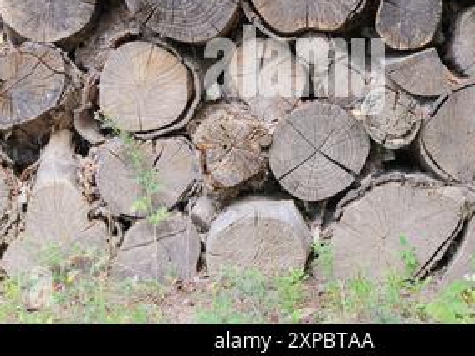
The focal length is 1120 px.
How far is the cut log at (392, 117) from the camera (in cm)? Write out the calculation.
Edges: (392, 85), (392, 150)
True size ≈ 26.4 cm
Apparent size = 150 - 85 = 65 px
Depth = focal length * true size / apparent size = 1120 * 26.4 / 65 = 454.9 cm
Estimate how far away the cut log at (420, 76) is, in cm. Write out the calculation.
Edges: (386, 61), (463, 81)
True size ≈ 32.7 cm
Apparent size = sqrt((463 - 386)^2 + (81 - 61)^2) = 80 px
Depth = focal length * true size / apparent size = 1120 * 32.7 / 80 = 457.8 cm
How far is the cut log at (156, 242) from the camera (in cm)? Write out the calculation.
Edges: (117, 251), (201, 251)
True size ≈ 35.0 cm
Apparent size = 201 - 117 = 84 px
Depth = focal length * true size / apparent size = 1120 * 35.0 / 84 = 466.7 cm
